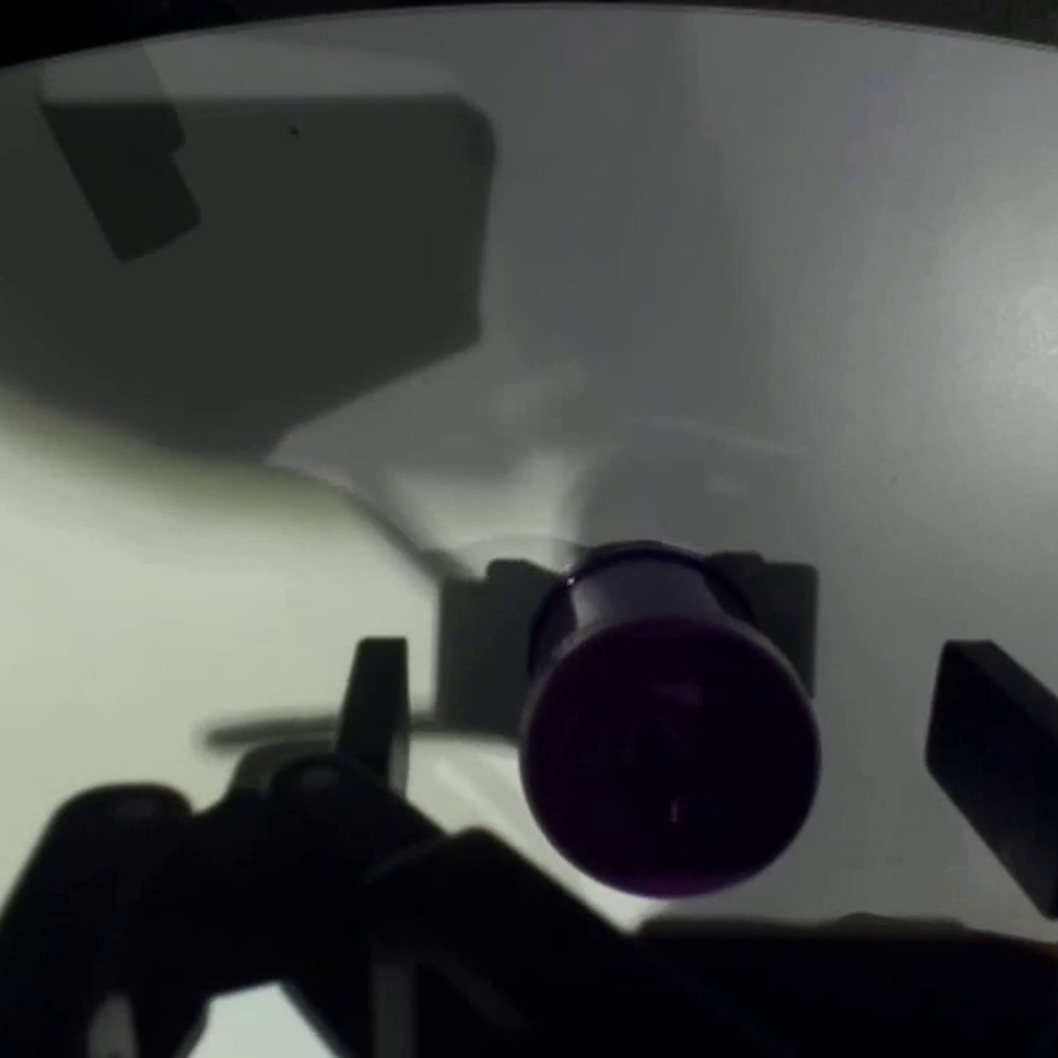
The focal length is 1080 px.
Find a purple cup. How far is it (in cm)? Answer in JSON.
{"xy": [667, 722], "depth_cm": 16.1}
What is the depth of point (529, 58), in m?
0.196
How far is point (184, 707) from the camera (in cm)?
22.8
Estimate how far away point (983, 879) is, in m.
0.220
